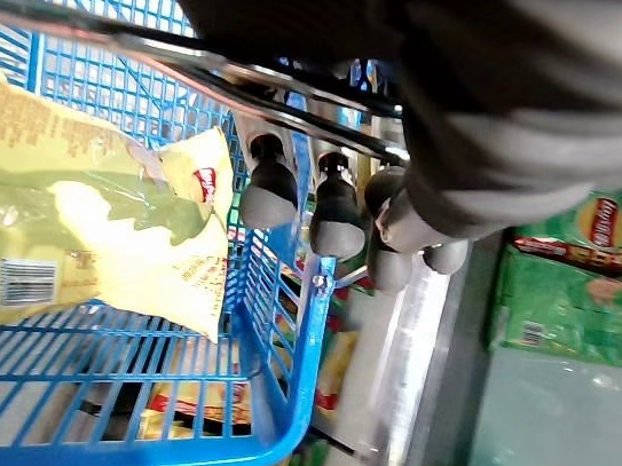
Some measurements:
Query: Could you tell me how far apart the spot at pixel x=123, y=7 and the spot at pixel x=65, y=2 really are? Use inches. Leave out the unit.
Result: 1.8
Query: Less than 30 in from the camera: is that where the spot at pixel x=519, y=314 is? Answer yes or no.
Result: Yes.
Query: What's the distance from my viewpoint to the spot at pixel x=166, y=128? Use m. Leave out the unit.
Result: 0.375
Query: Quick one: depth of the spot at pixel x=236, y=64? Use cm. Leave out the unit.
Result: 9.1
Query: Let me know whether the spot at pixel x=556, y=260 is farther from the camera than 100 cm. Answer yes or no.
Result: No.
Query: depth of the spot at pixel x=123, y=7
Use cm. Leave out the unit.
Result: 36.0
